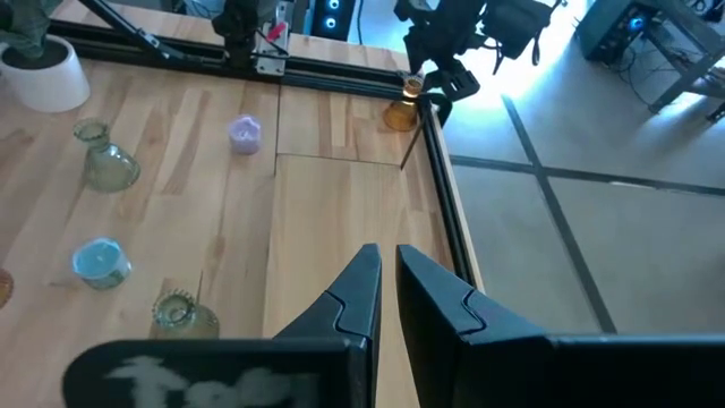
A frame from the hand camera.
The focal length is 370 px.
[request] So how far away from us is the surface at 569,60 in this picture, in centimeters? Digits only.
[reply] 301.9
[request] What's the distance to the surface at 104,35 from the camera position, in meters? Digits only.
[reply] 0.680
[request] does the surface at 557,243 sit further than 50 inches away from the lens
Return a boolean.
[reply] True
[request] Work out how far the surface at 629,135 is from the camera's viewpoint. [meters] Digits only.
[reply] 2.520
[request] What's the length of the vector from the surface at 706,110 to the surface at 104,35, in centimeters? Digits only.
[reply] 406.3
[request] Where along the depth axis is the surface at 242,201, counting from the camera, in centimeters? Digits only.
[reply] 55.1
